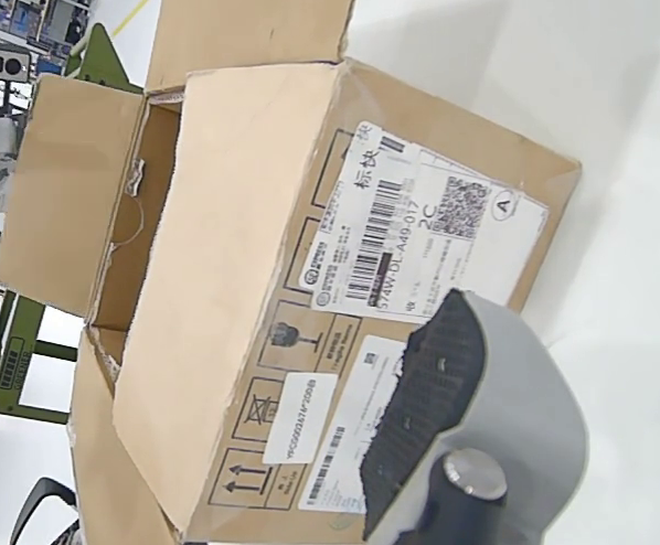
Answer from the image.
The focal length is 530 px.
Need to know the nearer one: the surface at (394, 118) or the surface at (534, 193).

the surface at (394, 118)

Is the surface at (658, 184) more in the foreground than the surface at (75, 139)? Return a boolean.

true

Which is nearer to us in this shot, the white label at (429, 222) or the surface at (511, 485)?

the surface at (511, 485)

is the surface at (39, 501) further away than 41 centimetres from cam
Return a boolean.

true

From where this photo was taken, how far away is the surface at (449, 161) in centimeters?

26.4 centimetres

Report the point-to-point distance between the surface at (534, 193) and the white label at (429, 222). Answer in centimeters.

6.5 centimetres

